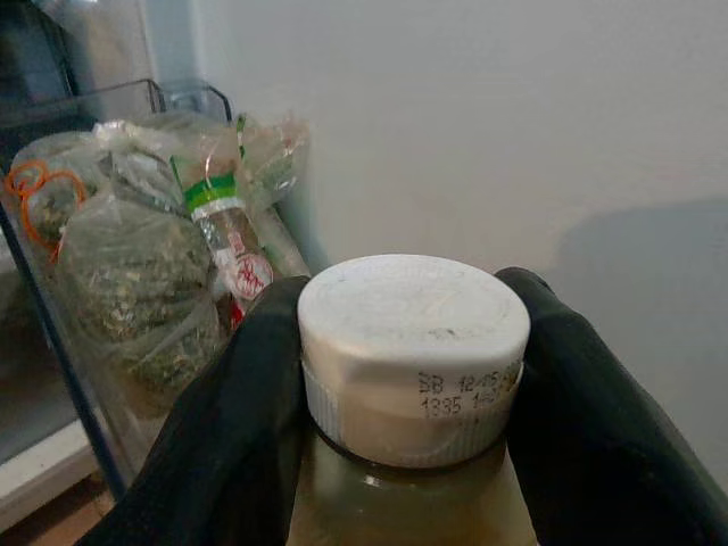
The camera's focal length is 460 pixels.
Question: Need to know if pixel (461, 205) is further from the camera than the white cap at (412, 341).
a. No b. Yes
Answer: b

Question: What's the distance between pixel (512, 272) and the white cap at (412, 341)?
a. 47 millimetres b. 24 millimetres
Answer: a

Question: how far away is pixel (245, 182) from the camera in this shot
a. 456 millimetres b. 212 millimetres
Answer: b

Question: I need to know which is nearer the camera, pixel (407, 99) or pixel (446, 460).
a. pixel (407, 99) b. pixel (446, 460)
Answer: b

Question: Ranking pixel (512, 272) and pixel (445, 133) by distance from the camera, which comes out farther?
a. pixel (512, 272) b. pixel (445, 133)
Answer: b

Question: Pixel (431, 47) — depth?
a. 148 millimetres b. 264 millimetres
Answer: a

Question: What is the Euclidean distance between pixel (431, 47) and pixel (407, 99)?
Answer: 19 millimetres

